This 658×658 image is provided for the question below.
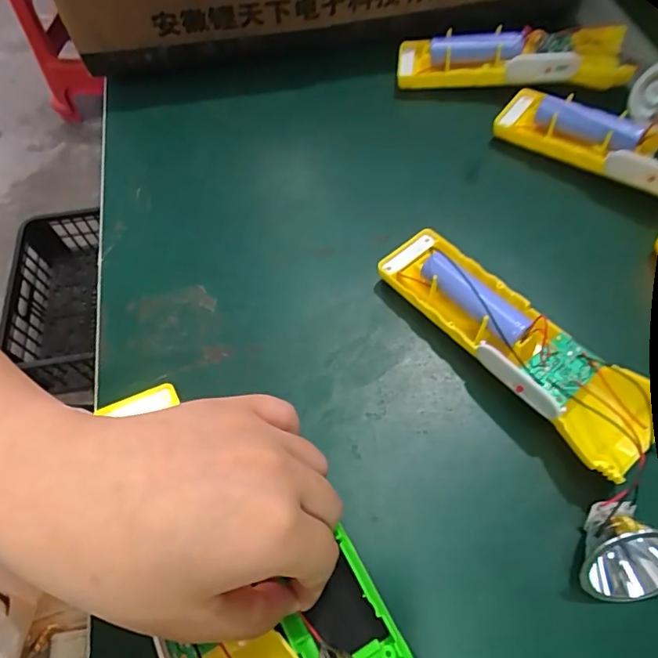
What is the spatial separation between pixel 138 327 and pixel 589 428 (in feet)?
0.845

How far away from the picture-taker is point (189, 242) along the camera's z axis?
0.332 meters

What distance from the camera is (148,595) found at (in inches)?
6.07

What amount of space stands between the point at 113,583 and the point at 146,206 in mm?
266

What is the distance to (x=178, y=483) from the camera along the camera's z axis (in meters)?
0.159

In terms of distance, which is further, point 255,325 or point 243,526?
point 255,325

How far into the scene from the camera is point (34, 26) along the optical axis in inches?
52.88

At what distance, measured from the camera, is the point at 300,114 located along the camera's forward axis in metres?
0.377

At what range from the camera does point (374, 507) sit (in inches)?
9.51

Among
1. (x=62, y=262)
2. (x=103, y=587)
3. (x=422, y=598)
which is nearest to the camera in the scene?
(x=103, y=587)

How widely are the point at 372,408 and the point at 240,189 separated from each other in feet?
0.622

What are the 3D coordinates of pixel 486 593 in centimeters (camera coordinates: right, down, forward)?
(7.2, 12.0, 22.3)

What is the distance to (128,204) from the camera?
0.349m

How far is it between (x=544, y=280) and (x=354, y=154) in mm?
156

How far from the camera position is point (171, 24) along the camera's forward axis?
0.373 m

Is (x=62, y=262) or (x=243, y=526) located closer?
(x=243, y=526)

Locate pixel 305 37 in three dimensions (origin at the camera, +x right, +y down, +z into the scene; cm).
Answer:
(-1.8, -23.0, 38.8)

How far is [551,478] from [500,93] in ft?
0.881

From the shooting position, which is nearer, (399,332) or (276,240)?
(399,332)

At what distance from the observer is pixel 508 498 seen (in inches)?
9.43

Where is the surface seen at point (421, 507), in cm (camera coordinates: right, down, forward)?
(4.5, 8.8, 24.0)

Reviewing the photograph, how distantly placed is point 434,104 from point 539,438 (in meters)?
0.258

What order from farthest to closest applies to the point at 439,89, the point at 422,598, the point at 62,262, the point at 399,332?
1. the point at 62,262
2. the point at 439,89
3. the point at 399,332
4. the point at 422,598
